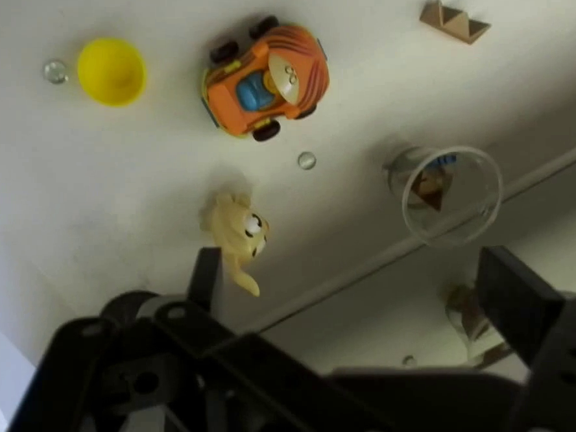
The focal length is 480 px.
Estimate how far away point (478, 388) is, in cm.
9.2
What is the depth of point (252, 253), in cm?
43.8
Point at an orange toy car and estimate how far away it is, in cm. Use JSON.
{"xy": [266, 82], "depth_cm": 42.5}
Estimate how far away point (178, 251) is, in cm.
53.3
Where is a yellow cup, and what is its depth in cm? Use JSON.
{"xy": [112, 72], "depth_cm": 44.8}
